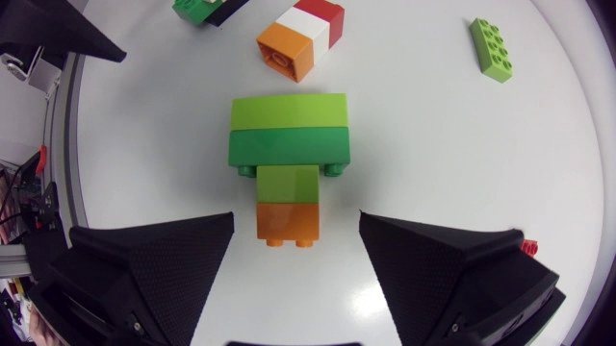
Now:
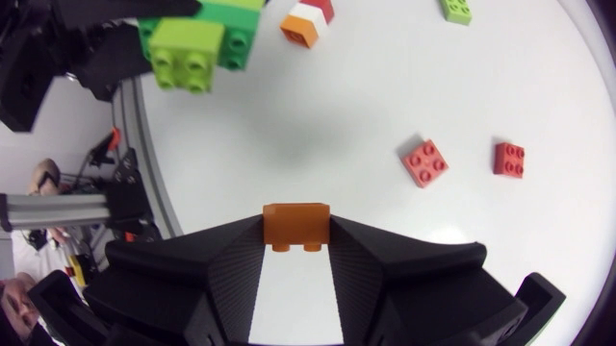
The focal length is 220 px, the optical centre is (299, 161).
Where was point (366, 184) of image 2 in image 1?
[355, 297]
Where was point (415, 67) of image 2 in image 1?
[444, 137]
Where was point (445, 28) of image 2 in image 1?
[480, 82]
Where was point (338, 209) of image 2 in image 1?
[313, 323]
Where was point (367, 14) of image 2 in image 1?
[387, 44]
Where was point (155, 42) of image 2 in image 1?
moved
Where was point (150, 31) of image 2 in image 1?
moved
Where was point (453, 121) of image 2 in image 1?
[475, 215]
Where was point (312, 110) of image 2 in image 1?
hidden
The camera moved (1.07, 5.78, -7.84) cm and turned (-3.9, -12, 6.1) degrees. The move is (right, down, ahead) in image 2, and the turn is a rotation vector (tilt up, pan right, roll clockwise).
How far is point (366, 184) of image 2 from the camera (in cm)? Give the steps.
Match in image 1: (355, 297)
Lens distortion: too large to triangulate
Depth ≈ 19.8 cm
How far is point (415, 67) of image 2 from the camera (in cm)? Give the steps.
Match in image 1: (444, 137)
Lens distortion: too large to triangulate
Depth ≈ 18.7 cm
